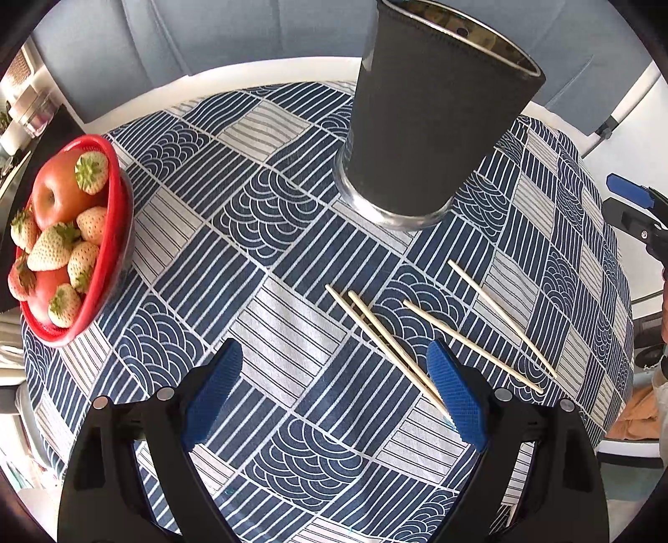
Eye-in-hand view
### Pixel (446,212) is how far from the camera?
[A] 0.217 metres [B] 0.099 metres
[A]

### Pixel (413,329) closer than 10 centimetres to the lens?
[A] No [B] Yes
[A]

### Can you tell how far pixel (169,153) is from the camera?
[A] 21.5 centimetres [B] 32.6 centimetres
[A]

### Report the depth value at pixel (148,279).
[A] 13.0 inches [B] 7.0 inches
[B]

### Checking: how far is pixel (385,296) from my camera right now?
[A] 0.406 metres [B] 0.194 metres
[B]

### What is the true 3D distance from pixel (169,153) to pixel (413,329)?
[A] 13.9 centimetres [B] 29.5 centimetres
[B]

